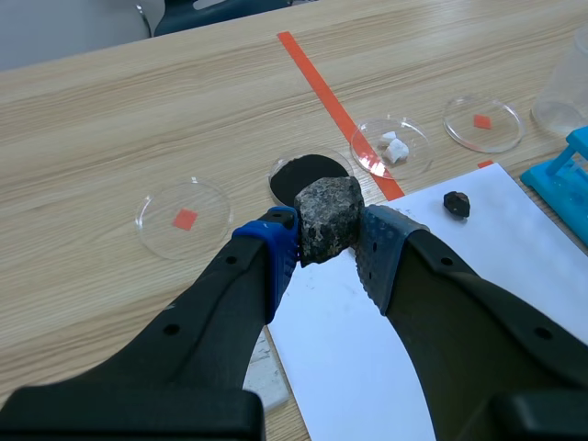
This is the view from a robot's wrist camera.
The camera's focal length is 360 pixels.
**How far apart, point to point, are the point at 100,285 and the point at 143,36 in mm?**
roughly 962 mm

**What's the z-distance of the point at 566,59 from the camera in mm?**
It's 388 mm away.

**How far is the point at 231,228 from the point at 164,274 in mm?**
Just about 75 mm.

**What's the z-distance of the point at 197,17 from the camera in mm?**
I'd say 1077 mm.

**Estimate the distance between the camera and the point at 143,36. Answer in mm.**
1025 mm.

